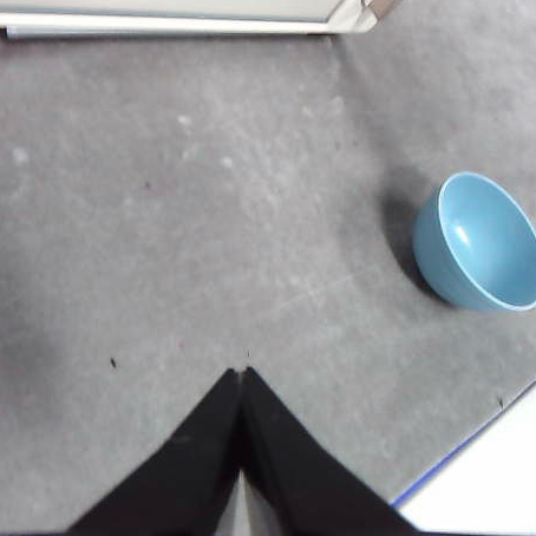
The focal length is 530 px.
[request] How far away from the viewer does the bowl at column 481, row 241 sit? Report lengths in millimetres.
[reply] 496 mm.
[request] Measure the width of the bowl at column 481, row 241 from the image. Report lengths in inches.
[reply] 4.6 in.
